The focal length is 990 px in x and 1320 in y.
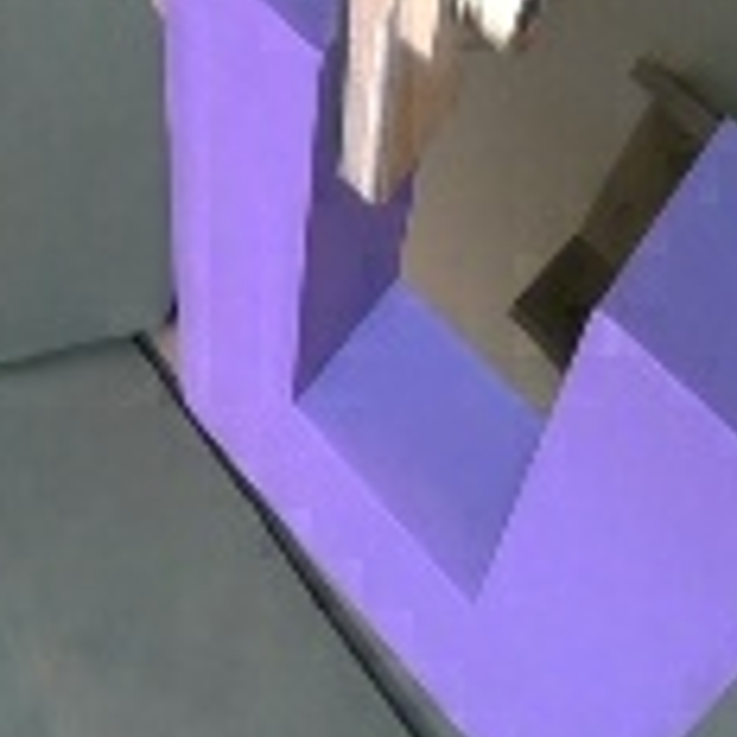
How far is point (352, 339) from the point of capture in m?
0.185

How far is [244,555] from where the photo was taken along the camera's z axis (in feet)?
1.567

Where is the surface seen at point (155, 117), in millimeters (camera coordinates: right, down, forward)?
(-101, -90, 461)

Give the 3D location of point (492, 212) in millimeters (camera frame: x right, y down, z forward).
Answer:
(51, -50, 426)

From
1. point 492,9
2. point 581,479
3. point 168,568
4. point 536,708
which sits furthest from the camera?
point 168,568

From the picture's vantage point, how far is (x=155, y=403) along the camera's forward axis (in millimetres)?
505

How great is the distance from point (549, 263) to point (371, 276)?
0.229m

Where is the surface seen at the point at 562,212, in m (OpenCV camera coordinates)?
(0.078, -0.048, 0.412)

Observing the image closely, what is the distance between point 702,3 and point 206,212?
0.913ft

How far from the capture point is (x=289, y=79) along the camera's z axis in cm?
13.1

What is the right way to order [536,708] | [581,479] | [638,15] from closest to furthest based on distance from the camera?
[581,479]
[536,708]
[638,15]

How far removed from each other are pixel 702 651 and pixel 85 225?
1.304 feet

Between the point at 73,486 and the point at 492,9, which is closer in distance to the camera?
the point at 492,9

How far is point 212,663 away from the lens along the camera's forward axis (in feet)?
1.501

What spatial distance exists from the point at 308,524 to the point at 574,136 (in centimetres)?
24.9

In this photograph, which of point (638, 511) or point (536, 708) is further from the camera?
point (536, 708)

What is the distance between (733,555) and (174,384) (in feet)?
1.376

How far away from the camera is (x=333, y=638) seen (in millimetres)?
467

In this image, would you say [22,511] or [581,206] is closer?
[581,206]

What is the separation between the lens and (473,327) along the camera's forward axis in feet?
1.422

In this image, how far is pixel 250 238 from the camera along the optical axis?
6.24 inches

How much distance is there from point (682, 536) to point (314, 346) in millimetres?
70

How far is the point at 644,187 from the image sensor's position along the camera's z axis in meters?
0.390
